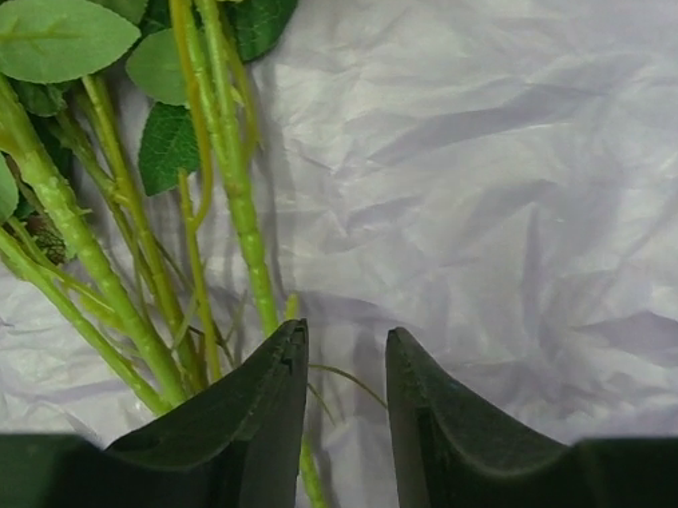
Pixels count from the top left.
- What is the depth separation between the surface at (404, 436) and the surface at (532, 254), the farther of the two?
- 7.2 centimeters
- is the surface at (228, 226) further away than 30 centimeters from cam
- No
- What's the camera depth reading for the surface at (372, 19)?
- 16.3 centimeters
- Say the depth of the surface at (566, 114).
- 16.3 centimeters
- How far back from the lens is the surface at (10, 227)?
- 16.6 centimeters
